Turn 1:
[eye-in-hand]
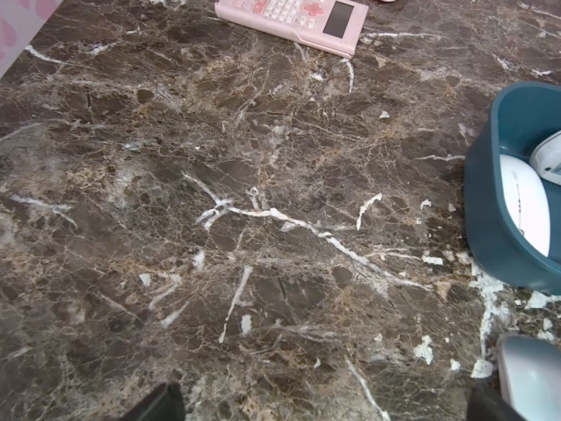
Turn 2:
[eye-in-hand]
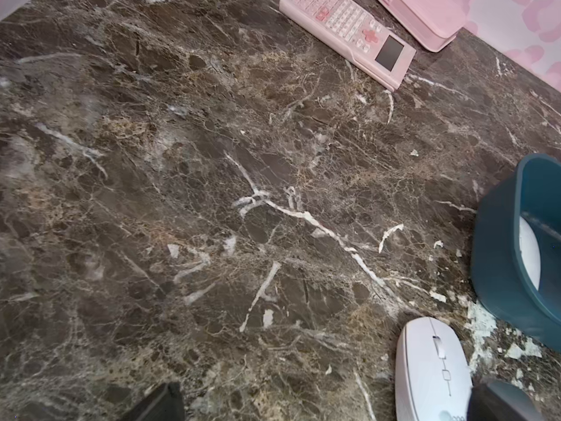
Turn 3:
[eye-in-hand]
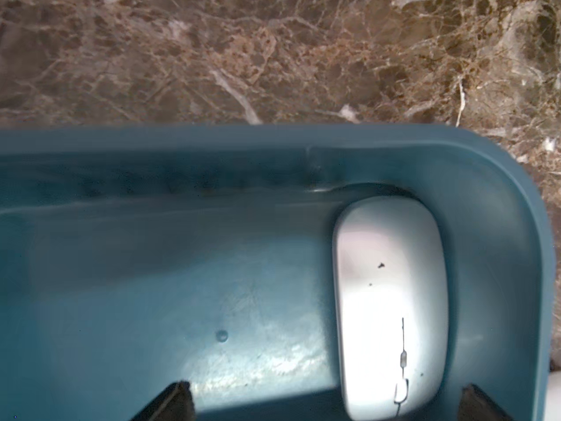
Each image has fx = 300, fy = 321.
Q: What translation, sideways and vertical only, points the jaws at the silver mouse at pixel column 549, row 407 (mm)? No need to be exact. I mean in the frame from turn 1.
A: 151 mm right, 98 mm down
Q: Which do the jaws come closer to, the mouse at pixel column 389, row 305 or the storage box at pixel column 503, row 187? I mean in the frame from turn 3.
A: the mouse
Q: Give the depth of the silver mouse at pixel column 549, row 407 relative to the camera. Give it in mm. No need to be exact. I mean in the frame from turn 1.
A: approx. 196 mm
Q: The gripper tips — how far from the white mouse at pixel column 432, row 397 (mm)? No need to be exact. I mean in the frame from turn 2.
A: approx. 151 mm
